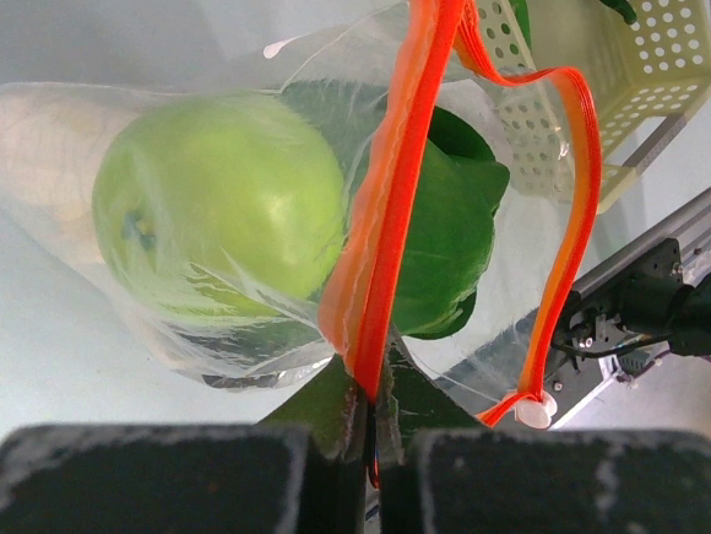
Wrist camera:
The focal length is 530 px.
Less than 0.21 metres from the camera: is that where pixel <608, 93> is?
No.
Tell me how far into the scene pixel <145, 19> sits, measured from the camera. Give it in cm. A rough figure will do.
31 centimetres.
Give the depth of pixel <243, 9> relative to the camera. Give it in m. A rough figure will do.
0.34 metres.
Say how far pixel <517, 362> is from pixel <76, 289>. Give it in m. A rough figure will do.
0.39 metres.
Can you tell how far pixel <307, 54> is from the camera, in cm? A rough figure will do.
36 centimetres.
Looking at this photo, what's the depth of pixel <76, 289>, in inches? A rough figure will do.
13 inches.
